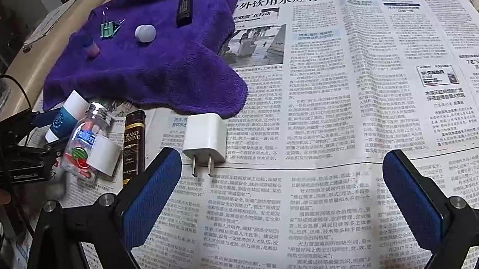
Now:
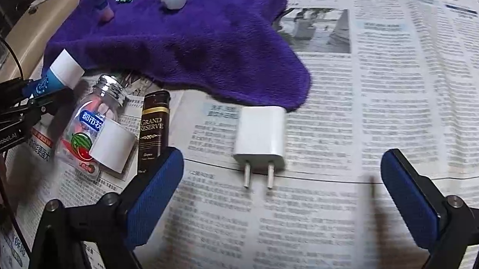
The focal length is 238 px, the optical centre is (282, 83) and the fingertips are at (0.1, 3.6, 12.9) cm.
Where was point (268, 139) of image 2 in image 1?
[206, 139]
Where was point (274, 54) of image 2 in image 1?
[215, 73]
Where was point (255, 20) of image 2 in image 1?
[198, 48]
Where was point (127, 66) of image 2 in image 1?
[112, 94]
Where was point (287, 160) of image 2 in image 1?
[226, 155]
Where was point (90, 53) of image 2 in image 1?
[83, 86]
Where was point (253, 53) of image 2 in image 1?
[198, 74]
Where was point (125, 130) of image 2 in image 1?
[113, 143]
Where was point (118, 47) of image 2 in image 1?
[103, 79]
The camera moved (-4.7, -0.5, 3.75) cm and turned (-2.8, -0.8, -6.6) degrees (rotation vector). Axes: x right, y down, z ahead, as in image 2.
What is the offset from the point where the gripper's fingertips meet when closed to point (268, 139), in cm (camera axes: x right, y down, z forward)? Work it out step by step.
In image 1: (206, 139)
Lens distortion: too large to triangulate
Depth: about 11.8 cm
Right of the camera = (x - centre x) * depth / focal length = (268 - 282) * 11.8 / 238 = -0.7 cm
Down from the camera = (y - centre y) * depth / focal length = (139 - 83) * 11.8 / 238 = 2.8 cm
Offset = (right, down, depth) - fingertips = (-0.7, 2.8, 11.8) - (0.1, 3.6, 12.9) = (-0.8, -0.8, -1.1) cm
Between the fingers? maybe
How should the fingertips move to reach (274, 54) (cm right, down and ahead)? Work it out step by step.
In image 1: (215, 73)
Lens distortion: small
Corrected for the turn = (215, 73) rotated by (2.8, 0.8, 6.6) degrees = (221, 54)
Disparity in x = 221 - 274 = -53 px
Pixels from centre = 221 - 282 = -61 px
Depth = (focal length * move right - pixels from centre * move ahead) / disparity = (238 * (-4.7) - (-61) * 3.75) / (-53) = (-1118.6 - (-228.75)) / (-53) = -889.85 / (-53) = 16.8 cm
Right of the camera = (x - centre x) * depth / focal length = (274 - 282) * 16.8 / 238 = -0.6 cm
Down from the camera = (y - centre y) * depth / focal length = (54 - 83) * 16.8 / 238 = -2.0 cm
Offset = (right, down, depth) - fingertips = (-0.6, -2.0, 16.8) - (0.1, 3.6, 12.9) = (-0.7, -5.6, 3.9) cm
Between the fingers? no
